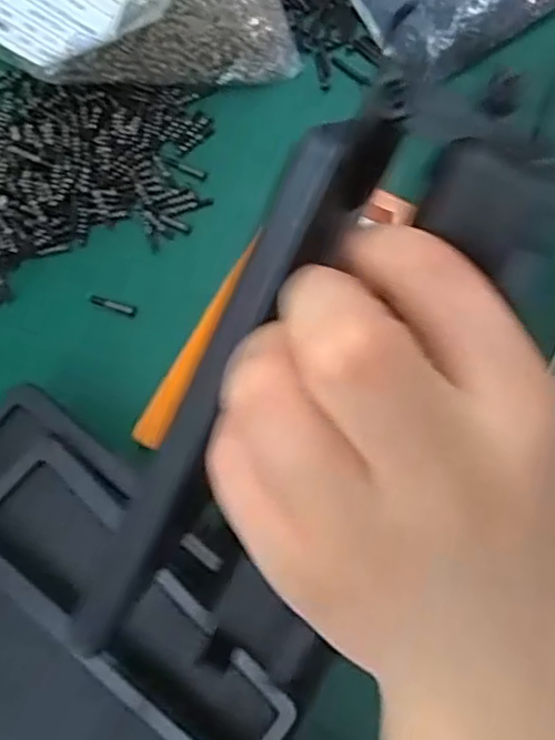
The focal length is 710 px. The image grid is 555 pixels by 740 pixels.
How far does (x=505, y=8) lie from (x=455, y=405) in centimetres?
34.3

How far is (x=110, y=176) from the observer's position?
16.14 inches

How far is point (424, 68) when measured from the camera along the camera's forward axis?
0.391 meters

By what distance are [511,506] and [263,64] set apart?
1.107 ft

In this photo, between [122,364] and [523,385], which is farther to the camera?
[122,364]

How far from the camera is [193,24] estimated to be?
1.238 ft

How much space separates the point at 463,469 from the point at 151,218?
30.6cm

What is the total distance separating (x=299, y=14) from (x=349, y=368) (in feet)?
1.205

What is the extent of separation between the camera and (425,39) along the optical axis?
1.280 feet

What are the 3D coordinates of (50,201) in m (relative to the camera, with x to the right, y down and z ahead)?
(-0.128, -0.098, 0.408)

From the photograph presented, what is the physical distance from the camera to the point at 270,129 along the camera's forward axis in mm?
411

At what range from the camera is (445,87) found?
1.283 ft

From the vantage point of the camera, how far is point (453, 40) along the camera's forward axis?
38.7 centimetres

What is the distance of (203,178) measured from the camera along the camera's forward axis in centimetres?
41.0

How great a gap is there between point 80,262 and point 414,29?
24.1 cm

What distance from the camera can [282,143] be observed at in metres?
0.408

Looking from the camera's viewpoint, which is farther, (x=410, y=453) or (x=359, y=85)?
(x=359, y=85)

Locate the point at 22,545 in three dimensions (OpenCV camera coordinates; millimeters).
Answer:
(-107, 70, 342)

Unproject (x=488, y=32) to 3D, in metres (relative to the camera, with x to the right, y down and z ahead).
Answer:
(0.128, -0.203, 0.387)

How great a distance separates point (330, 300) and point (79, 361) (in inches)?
11.41
